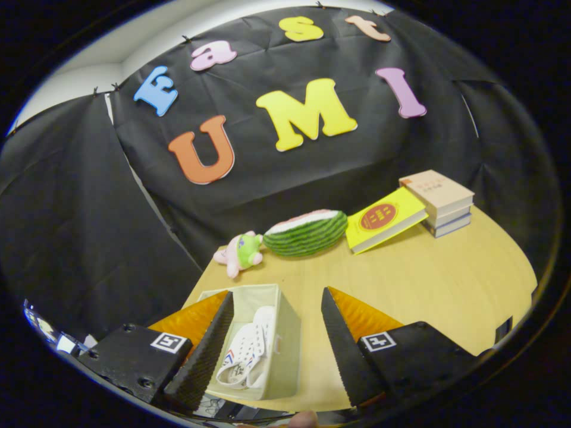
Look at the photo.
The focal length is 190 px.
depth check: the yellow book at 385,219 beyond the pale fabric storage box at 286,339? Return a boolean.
True
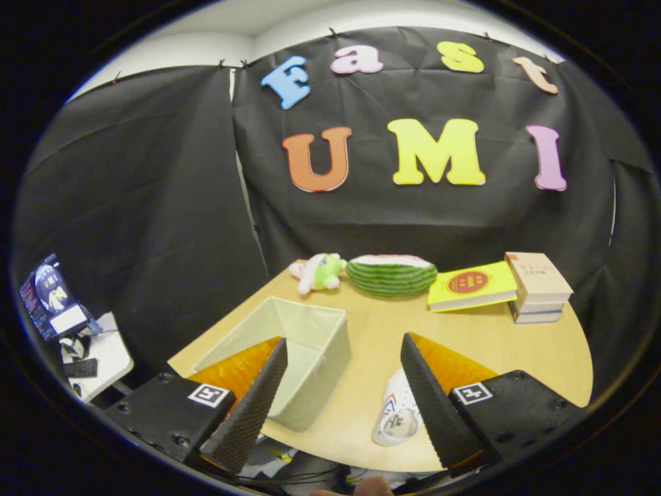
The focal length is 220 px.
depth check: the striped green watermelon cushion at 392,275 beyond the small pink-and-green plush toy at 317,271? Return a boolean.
False
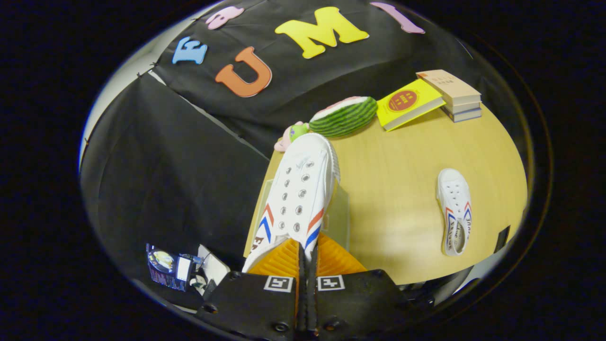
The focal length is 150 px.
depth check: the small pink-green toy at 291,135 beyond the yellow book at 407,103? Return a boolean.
True
